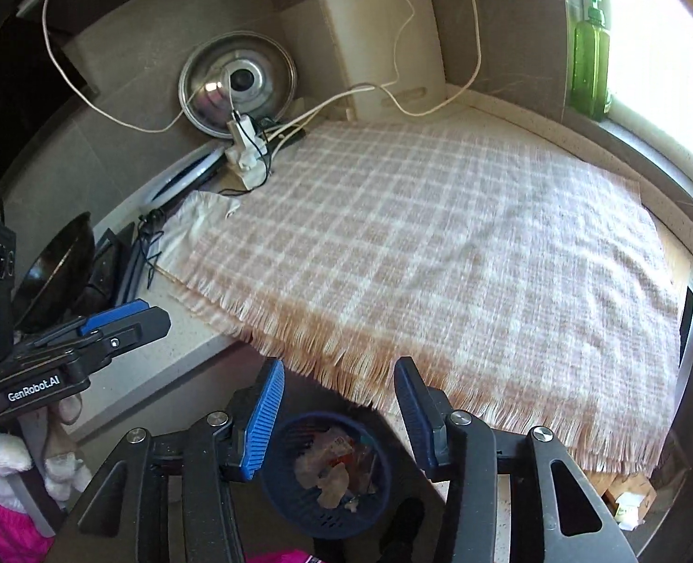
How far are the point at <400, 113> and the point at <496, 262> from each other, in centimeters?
48.0 centimetres.
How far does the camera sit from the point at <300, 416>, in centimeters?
46.3 centimetres.
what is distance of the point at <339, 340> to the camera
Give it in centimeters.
26.8 centimetres.
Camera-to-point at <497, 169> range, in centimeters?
37.8 centimetres.
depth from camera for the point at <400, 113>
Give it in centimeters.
57.4 centimetres.
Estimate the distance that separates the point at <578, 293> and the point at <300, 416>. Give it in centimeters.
45.9 centimetres.
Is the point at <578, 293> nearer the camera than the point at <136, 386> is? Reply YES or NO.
YES.
